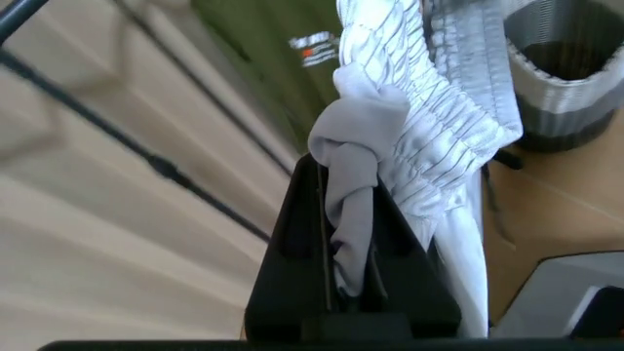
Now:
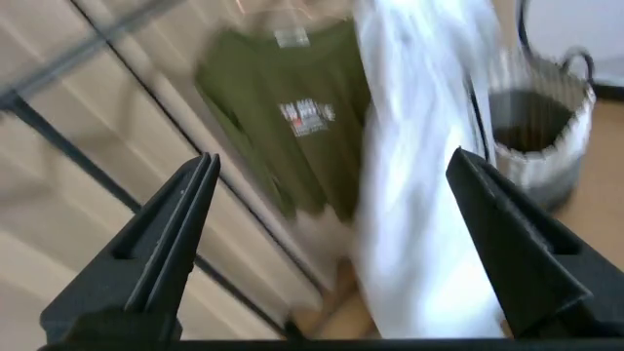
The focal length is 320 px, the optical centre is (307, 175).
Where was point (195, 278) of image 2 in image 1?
[216, 217]
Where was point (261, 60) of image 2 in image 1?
out of view
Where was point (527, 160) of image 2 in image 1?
[568, 81]
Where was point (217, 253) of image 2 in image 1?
[236, 192]
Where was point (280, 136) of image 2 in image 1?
[290, 68]
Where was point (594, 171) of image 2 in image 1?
out of view
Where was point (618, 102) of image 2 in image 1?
out of view
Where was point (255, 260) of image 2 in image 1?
[274, 197]
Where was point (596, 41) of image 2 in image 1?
out of view
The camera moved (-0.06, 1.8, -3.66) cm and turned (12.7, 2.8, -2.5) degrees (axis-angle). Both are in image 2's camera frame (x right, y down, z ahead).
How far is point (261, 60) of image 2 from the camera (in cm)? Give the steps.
In image 1: out of view, so can't triangulate
Depth ≈ 65.8 cm
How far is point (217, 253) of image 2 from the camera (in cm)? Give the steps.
In image 1: (236, 192)
Lens distortion: small
Corrected for the turn = (236, 192) rotated by (-12.7, -2.8, 2.5) degrees = (214, 262)
Shift in y = 262 - 253 = 9 px, too small to triangulate
Depth ≈ 99.3 cm
